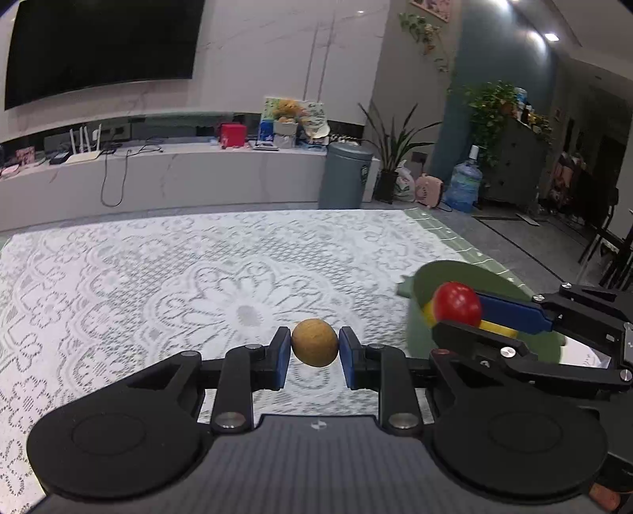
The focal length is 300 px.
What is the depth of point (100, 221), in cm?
122.0
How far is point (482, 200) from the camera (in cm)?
246.1
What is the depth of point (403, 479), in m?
0.04
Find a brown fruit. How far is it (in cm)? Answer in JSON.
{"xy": [315, 342], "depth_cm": 15.0}
